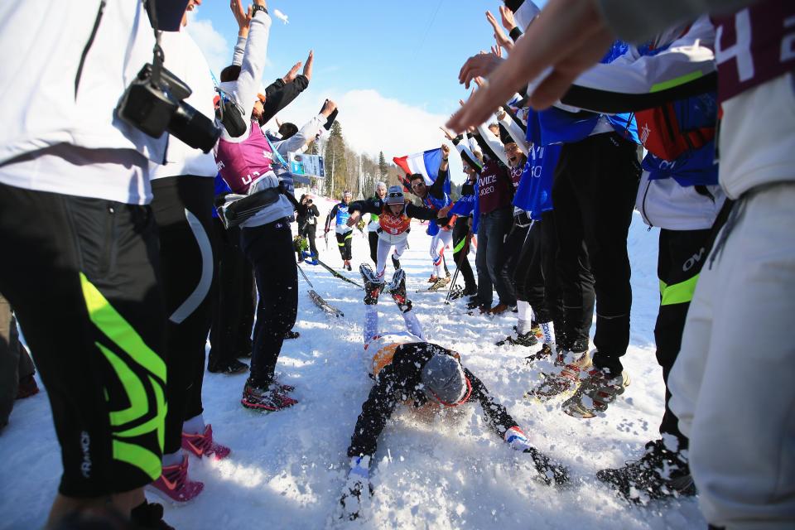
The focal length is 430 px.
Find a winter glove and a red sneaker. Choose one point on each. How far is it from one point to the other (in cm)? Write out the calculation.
Winter glove: pixel (357, 489), depth ≈ 125.7 cm
Red sneaker: pixel (176, 484), depth ≈ 121.0 cm
Offset in the image plane ≈ 50.9 cm
Depth offset = 125.7 - 121.0 = 4.7 cm
Distance = sqrt(offset in the image plane^2 + depth offset^2) = sqrt(50.9^2 + 4.7^2) = 51.1 cm
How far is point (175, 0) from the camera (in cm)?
90.5
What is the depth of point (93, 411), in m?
0.75
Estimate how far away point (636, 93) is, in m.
0.87
